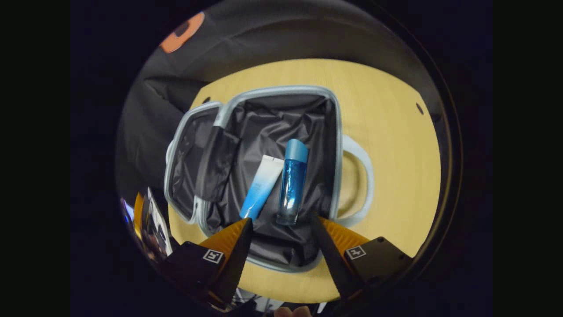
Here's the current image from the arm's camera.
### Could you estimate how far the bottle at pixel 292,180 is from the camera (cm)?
approximately 21.1 cm

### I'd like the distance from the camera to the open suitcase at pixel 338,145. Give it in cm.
approximately 16.8 cm

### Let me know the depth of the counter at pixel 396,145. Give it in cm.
approximately 21.6 cm

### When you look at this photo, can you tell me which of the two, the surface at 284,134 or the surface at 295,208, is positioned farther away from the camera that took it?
the surface at 284,134

